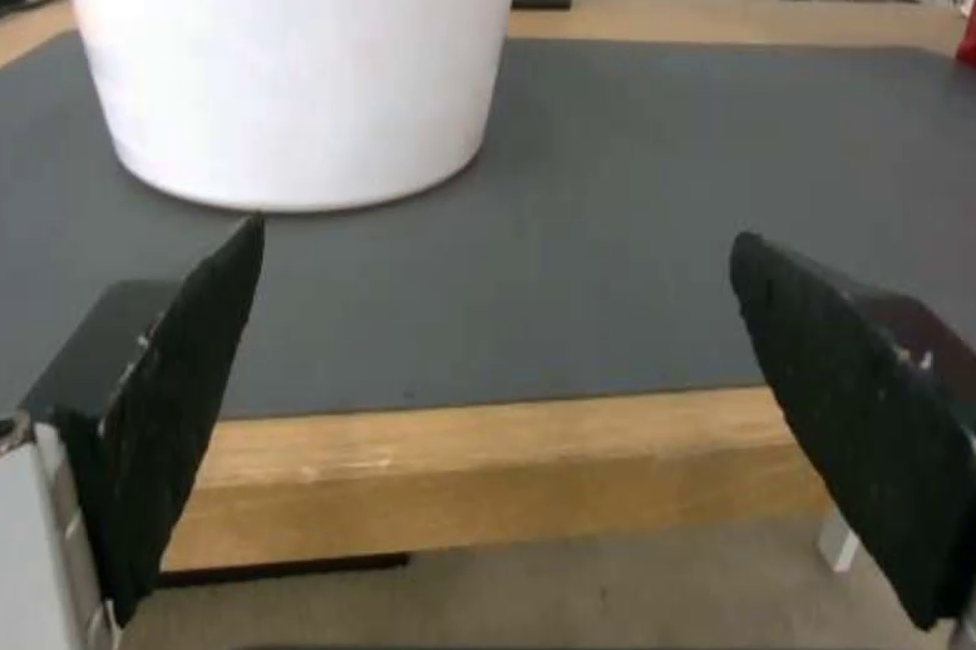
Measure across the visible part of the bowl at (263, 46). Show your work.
Physical size ≈ 18.4 cm
Opposite edges: (83, 43), (501, 52)
Apparent size = √((501 - 83)² + (52 - 43)²) = 418 px
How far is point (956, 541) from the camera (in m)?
0.08
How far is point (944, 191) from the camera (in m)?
0.33
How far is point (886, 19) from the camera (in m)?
0.74
